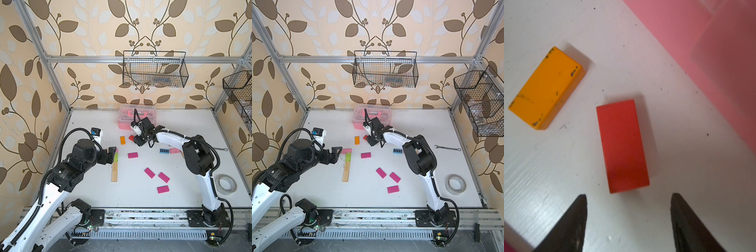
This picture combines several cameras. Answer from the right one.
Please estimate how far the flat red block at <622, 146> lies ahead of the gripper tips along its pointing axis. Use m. 0.031 m
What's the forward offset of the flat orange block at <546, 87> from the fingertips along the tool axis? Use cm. 5.5 cm
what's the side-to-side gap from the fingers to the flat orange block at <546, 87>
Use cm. left: 6.3 cm
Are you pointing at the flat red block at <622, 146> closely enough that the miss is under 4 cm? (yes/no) yes
